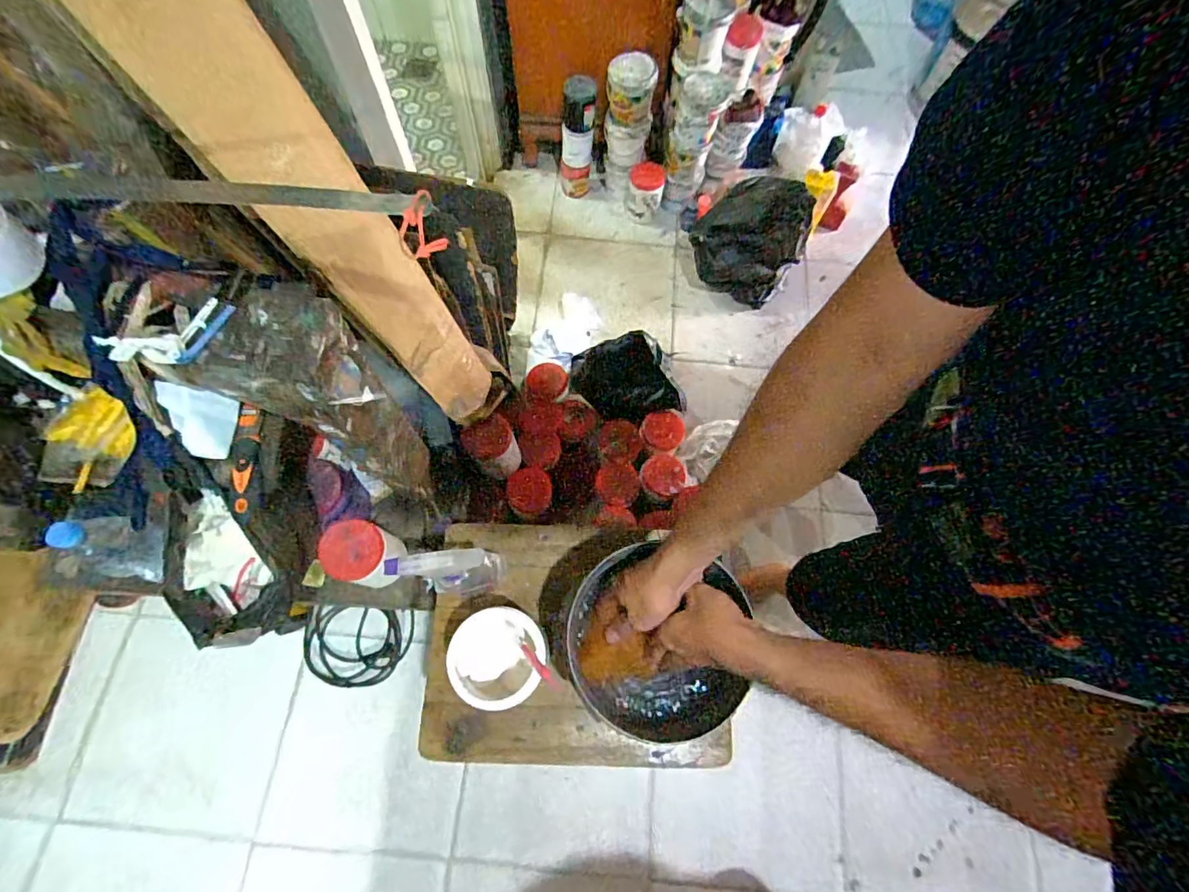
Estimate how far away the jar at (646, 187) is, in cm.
158.0
